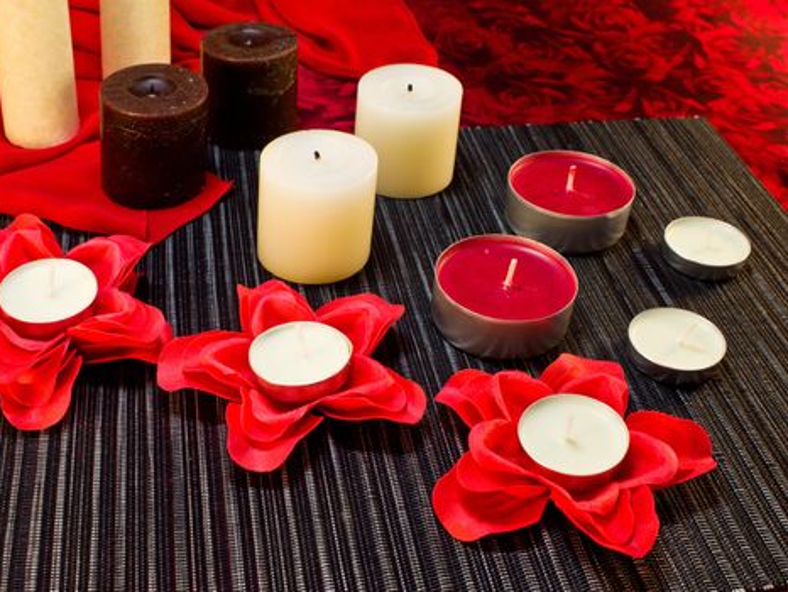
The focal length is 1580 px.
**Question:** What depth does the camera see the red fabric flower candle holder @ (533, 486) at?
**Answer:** 56.2 centimetres

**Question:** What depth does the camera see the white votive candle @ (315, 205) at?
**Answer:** 63.8 centimetres

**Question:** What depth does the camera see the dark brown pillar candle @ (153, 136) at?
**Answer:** 67.0 centimetres

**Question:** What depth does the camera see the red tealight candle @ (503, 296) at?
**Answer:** 64.1 centimetres

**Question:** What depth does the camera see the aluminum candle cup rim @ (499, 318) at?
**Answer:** 62.6 centimetres

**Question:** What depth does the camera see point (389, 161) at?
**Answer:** 70.7 centimetres

